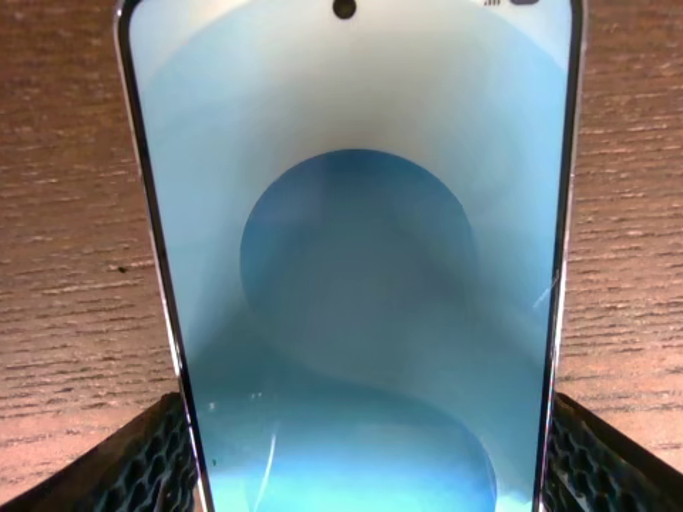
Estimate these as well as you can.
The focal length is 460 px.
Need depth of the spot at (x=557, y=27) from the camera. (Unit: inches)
It's roughly 2.6 in from the lens.

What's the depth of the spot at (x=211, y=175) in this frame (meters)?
0.076 m.

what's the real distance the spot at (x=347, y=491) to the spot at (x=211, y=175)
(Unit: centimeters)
That's roughly 6.6 cm.

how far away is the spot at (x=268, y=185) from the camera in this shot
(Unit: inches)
About 3.0 in from the camera.

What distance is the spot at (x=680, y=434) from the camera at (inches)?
Estimated at 3.7 in.

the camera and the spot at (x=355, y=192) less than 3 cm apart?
no

